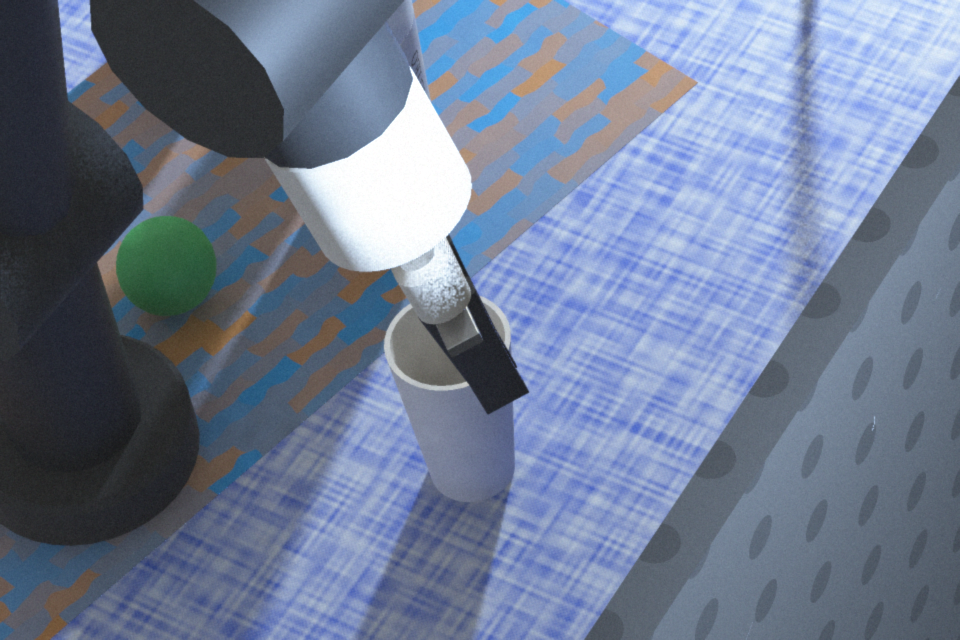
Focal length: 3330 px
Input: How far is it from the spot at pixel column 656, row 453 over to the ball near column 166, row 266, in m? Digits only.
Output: 0.29
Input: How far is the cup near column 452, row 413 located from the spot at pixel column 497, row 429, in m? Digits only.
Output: 0.04
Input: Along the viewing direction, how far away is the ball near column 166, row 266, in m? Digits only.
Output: 1.85
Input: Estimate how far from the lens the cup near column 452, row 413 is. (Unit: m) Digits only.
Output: 1.71
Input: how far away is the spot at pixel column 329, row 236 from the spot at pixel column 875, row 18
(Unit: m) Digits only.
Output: 0.66
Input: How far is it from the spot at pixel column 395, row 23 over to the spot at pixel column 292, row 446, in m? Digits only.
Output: 0.24
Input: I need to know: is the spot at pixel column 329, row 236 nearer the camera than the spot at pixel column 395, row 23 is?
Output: yes
